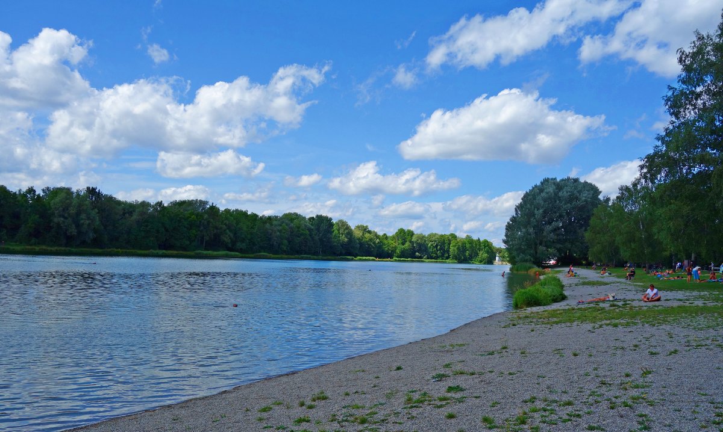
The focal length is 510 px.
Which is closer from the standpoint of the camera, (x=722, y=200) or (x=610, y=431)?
(x=610, y=431)

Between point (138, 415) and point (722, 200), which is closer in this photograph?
point (138, 415)

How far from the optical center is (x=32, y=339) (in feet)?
65.9

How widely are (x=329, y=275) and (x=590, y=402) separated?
228 feet

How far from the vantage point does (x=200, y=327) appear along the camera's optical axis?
80.4 feet

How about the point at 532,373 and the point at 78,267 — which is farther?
the point at 78,267

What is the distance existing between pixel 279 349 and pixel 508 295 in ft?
108

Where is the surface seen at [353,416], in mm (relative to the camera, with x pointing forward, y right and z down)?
(9602, -153, 3772)

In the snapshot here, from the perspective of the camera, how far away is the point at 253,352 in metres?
19.2

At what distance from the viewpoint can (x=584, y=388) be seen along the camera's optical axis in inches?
400

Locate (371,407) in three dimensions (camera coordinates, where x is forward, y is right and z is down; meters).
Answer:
(10.20, 0.20, 3.83)

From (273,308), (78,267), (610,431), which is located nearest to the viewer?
(610,431)

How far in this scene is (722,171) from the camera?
27.3 meters

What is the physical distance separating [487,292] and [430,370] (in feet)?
132

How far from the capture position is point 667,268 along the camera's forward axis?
7706 cm

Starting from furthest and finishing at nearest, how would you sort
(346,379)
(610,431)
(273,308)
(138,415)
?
(273,308) > (346,379) > (138,415) > (610,431)

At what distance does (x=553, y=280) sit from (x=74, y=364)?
38762mm

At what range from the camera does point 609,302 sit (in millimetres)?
30531

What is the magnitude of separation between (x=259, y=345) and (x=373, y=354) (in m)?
5.01

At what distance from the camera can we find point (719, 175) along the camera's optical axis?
27219mm

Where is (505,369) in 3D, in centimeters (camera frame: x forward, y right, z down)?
(1288, 363, 389)

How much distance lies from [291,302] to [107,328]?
16.0 meters

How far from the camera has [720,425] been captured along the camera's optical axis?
24.9 ft
